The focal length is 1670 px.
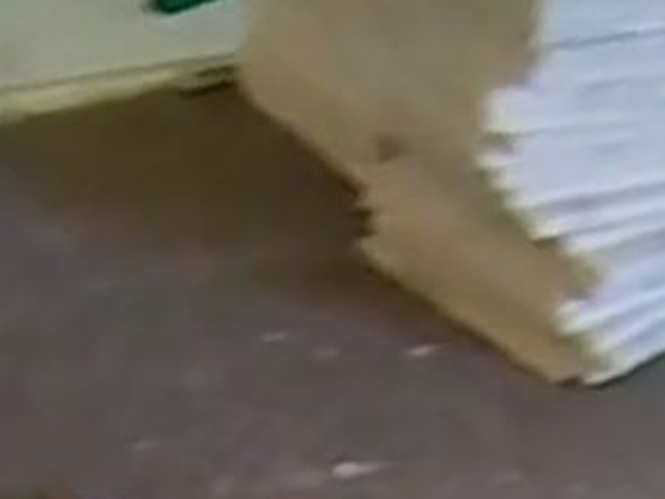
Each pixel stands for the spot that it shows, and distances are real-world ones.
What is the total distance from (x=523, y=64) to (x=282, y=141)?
1.083 ft

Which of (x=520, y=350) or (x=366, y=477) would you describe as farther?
(x=520, y=350)

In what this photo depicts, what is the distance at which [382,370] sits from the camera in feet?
2.781

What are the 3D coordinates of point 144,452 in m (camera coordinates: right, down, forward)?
(-0.088, 0.094, 0.782)

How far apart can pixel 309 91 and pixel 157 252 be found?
0.185 m

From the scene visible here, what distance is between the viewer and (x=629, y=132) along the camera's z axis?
914 mm

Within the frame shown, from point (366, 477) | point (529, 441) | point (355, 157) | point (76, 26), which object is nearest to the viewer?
point (366, 477)

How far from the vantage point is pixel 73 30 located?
51.33 inches

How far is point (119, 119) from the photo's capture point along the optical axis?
998 mm

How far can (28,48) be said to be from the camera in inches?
51.91

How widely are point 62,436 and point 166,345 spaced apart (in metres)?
0.105

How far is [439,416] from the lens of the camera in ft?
2.778

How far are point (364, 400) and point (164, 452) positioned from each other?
4.42 inches

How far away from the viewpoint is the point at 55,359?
2.660 ft

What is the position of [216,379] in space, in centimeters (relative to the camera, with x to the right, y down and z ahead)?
(-5.7, 6.4, 83.2)

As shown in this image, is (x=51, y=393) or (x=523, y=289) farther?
(x=523, y=289)

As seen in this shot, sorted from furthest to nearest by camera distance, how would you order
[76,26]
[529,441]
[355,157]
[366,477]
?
[76,26] → [355,157] → [529,441] → [366,477]

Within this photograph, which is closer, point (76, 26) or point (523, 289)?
point (523, 289)

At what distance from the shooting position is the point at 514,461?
841 mm

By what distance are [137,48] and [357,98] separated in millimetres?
333

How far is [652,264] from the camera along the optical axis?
0.958 m

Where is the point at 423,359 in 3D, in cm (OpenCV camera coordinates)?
(4.6, 5.6, 85.7)

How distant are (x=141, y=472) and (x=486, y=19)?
283 millimetres
